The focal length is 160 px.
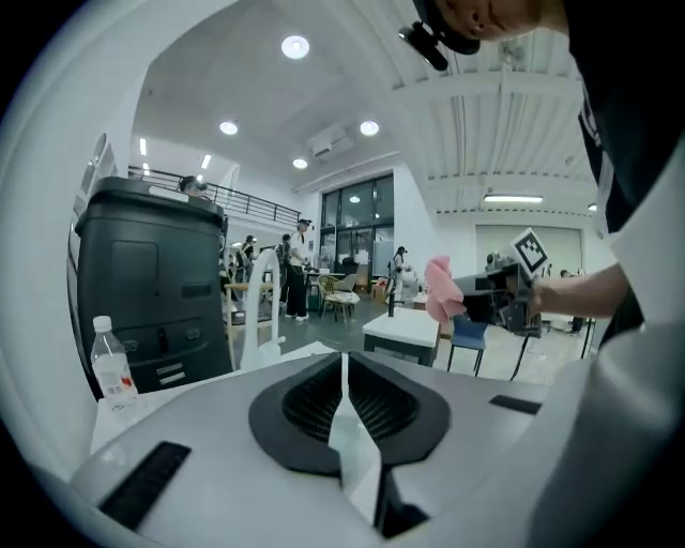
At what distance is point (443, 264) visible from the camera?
0.727 ft

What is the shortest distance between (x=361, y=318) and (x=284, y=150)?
589.0 centimetres

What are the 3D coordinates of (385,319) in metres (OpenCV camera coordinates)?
(0.303, 0.342, 1.098)

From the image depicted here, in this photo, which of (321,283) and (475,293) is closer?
(475,293)

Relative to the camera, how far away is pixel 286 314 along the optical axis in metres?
2.774

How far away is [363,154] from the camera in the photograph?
457.7cm

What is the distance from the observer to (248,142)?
4011 mm

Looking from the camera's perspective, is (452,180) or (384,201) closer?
(452,180)

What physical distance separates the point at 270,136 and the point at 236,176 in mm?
1892

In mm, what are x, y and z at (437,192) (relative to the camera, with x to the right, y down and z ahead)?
(1941, -1646, 2856)

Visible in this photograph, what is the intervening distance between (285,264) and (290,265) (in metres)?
0.112

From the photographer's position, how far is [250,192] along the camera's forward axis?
208.58 inches

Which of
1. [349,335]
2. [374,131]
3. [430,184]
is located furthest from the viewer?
[374,131]

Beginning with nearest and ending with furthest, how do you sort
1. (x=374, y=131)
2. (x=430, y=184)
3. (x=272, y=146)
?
(x=430, y=184) < (x=374, y=131) < (x=272, y=146)

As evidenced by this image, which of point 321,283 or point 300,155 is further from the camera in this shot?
point 300,155

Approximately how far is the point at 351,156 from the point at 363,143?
0.659 m

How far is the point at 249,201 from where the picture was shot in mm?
5352

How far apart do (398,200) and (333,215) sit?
288.9 cm

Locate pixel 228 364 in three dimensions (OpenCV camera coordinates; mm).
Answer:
(-544, 442, 605)

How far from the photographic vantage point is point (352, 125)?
357.1 centimetres

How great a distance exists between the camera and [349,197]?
615.0 cm

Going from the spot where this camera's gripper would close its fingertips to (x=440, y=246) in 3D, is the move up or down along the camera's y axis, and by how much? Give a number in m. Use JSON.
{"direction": "up", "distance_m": 0.747}

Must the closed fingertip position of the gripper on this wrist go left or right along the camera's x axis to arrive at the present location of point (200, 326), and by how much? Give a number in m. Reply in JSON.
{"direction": "left", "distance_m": 0.566}

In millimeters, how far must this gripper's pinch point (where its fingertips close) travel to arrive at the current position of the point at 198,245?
691

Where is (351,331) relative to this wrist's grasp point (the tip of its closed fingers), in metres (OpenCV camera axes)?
(0.113, 0.820, 2.150)

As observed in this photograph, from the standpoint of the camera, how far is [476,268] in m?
3.469

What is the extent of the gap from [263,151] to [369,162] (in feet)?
12.310
